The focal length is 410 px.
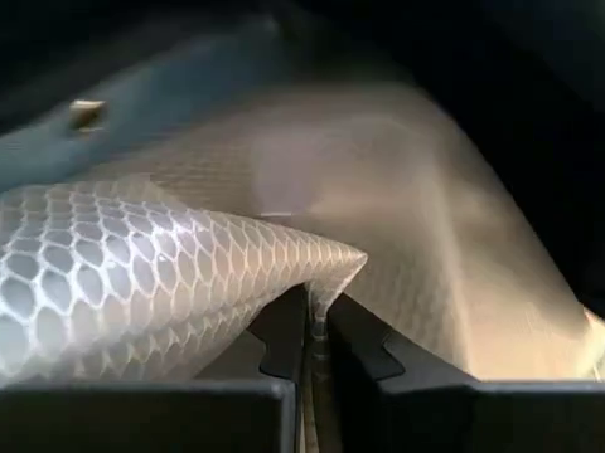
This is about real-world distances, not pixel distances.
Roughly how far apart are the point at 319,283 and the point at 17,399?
2.85 inches

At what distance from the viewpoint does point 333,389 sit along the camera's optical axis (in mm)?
82

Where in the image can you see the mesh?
(228, 262)

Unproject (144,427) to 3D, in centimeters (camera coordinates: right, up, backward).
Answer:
(-1.3, -1.7, -3.4)

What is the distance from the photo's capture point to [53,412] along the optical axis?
0.106 feet

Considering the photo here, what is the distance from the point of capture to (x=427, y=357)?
6.7cm

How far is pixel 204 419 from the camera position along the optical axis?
34 mm

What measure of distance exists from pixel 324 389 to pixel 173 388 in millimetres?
57

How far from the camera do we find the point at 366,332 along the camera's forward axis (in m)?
0.074

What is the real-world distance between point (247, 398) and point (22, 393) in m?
0.019

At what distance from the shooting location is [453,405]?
0.041m

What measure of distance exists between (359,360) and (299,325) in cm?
1.5

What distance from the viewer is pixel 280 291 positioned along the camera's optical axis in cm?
9.6

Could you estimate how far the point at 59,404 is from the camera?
3.2 cm

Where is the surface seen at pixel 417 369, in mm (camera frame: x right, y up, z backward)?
(17, -21, -62)
